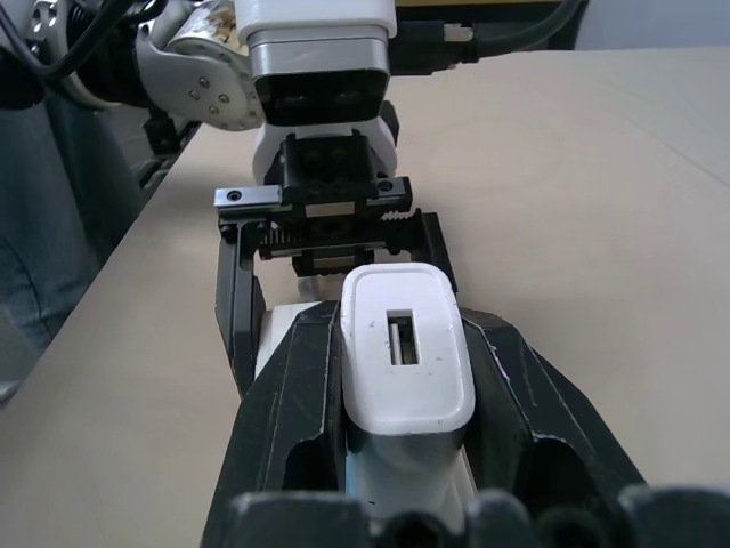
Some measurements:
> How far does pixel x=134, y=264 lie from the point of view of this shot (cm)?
25.1
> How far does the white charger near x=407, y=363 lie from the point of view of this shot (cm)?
8.1
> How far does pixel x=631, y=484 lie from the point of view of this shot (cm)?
5.6
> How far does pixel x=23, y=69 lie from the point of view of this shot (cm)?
23.7
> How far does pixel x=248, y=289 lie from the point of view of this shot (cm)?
14.7
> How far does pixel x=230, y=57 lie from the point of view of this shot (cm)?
21.5
